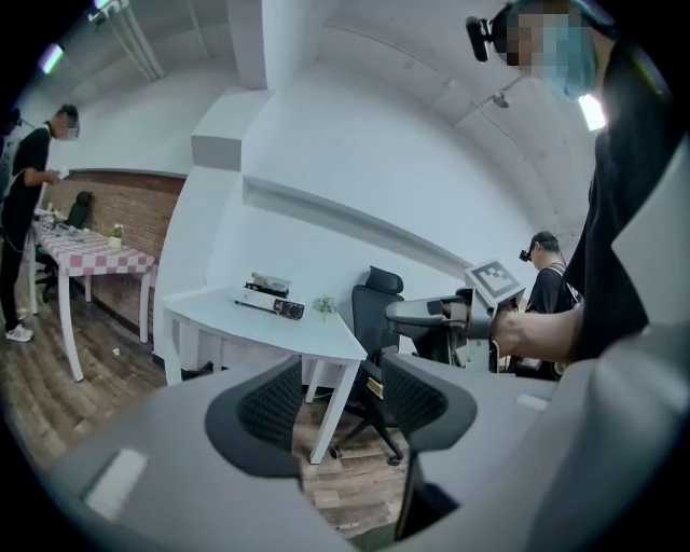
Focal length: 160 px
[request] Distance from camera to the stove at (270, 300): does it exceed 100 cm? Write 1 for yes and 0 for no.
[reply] 0
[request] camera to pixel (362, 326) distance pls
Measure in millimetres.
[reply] 1022 mm
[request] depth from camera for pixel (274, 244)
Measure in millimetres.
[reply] 1065 mm
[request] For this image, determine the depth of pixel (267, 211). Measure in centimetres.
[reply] 104.8 cm
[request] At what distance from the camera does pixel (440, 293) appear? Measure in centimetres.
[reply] 139.0 cm
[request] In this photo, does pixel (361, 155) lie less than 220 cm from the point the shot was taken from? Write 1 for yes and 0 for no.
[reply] 1
